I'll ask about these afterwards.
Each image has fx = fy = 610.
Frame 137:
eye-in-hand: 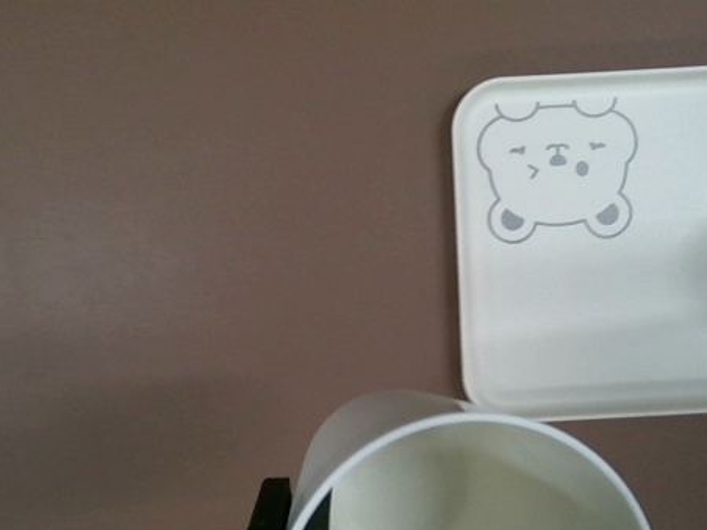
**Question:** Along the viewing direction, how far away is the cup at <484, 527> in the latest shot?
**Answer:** Estimated at 18.8 cm.

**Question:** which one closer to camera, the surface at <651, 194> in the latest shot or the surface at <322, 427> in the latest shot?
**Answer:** Looks like the surface at <322, 427> in the latest shot.

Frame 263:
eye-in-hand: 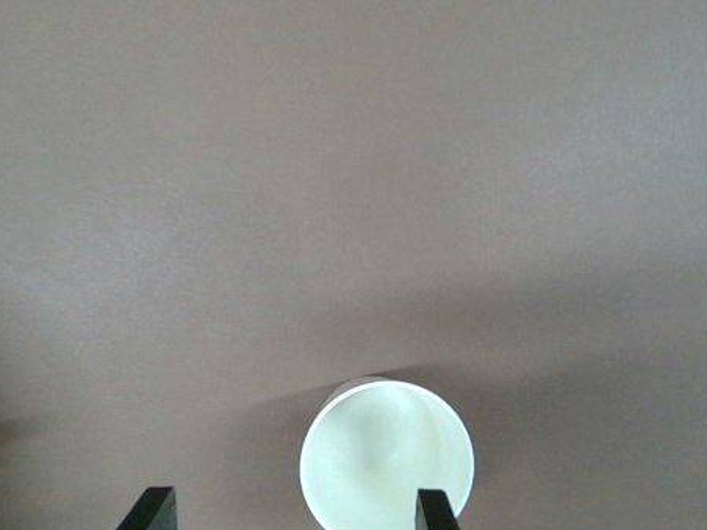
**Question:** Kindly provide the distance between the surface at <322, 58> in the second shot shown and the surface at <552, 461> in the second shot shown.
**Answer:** I'd say 26.7 cm.

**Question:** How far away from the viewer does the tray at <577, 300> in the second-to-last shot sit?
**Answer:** Somewhere near 40.0 cm.

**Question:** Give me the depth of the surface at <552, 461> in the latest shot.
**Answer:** 35.1 cm or so.

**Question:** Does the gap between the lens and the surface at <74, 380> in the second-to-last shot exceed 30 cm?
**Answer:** Yes

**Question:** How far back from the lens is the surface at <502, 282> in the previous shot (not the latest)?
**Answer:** 39.9 cm, roughly.

